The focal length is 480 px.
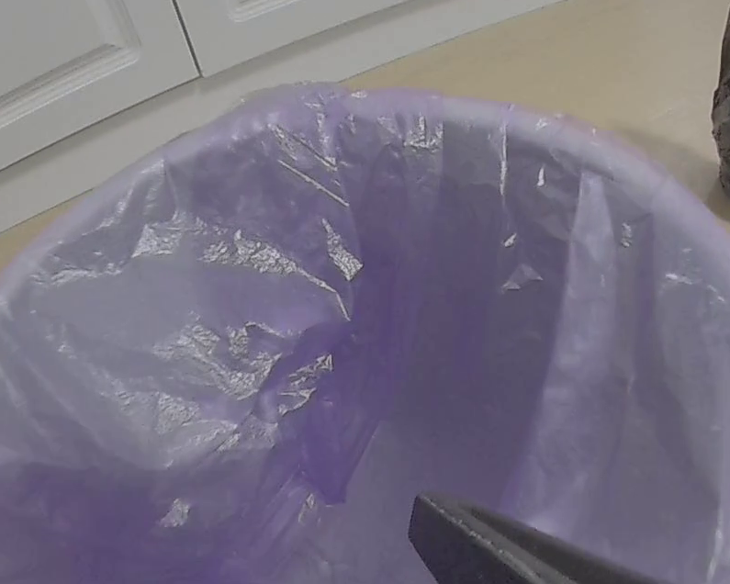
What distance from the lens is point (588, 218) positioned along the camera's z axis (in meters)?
0.14

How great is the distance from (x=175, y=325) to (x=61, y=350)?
0.04m

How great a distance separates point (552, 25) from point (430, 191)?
25.30 inches

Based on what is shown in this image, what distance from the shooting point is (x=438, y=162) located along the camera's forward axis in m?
0.15

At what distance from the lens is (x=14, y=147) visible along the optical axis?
390 mm

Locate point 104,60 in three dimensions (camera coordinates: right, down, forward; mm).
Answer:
(-243, -235, 389)

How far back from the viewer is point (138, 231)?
0.14m

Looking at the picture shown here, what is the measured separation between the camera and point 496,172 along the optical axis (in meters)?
0.15

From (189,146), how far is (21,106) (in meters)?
0.38

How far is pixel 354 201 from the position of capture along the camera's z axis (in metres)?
0.16

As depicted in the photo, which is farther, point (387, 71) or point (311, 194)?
point (387, 71)

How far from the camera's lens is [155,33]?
0.40m

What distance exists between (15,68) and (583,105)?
608mm

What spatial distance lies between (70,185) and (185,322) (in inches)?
17.43

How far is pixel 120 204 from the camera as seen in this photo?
0.460 feet

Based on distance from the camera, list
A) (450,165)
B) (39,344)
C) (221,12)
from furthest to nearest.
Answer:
(221,12) > (450,165) > (39,344)

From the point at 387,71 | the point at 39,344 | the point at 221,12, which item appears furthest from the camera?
the point at 387,71

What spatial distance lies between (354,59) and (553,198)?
19.65 inches

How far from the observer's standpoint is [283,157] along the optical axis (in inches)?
6.15

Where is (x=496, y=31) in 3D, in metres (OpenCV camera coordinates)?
(0.200, -0.348, 0.629)

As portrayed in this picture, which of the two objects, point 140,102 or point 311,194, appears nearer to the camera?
point 311,194

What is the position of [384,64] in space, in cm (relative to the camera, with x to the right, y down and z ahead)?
(3.8, -28.8, 59.2)

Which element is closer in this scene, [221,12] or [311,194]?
[311,194]
